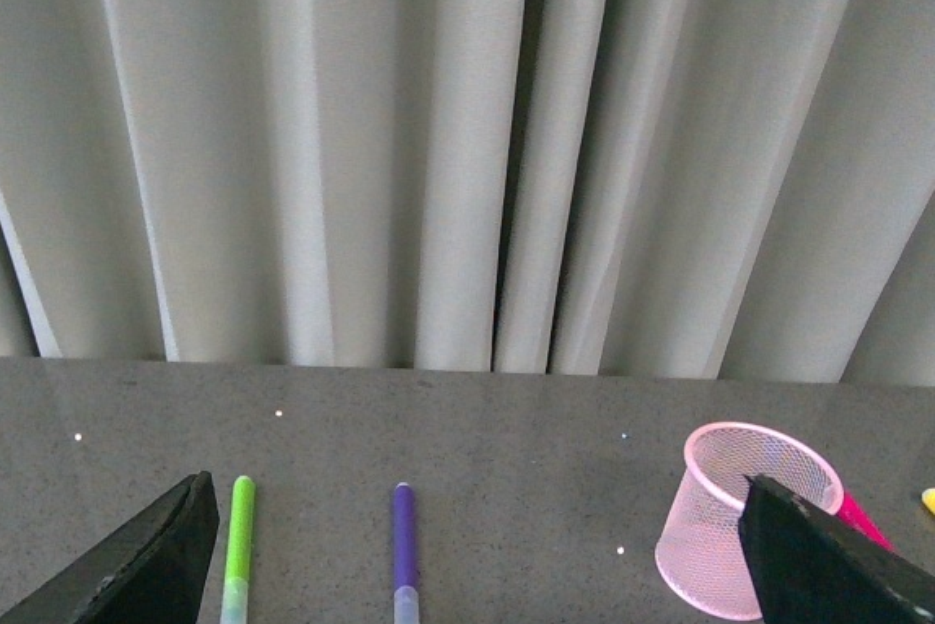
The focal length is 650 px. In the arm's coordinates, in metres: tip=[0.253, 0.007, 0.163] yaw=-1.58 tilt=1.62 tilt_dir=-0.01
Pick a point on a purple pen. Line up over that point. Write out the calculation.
Purple pen: at (403, 561)
Where the gripper would land: below the picture
Error right in the picture ≈ -0.008 m
Error up in the picture ≈ 0.251 m
Picture right, in the arm's axes = (cos(yaw), sin(yaw)) = (cos(-1.58), sin(-1.58)) = (-0.009, -1.000)
Picture up, in the arm's axes = (-sin(yaw), cos(yaw)) = (1.000, -0.009)
Move = error right × picture right + error up × picture up = -0.008 × (-0.009, -1.000) + 0.251 × (1.000, -0.009) = (0.251, 0.006) m
Target = tip + move = (0.253, 0.007) + (0.251, 0.006) = (0.504, 0.013) m
Distance to move = √(0.251² + 0.006²) = 0.251 m
Already lined up (within 0.02 m)? 0.251 ≥ 0.02, so no
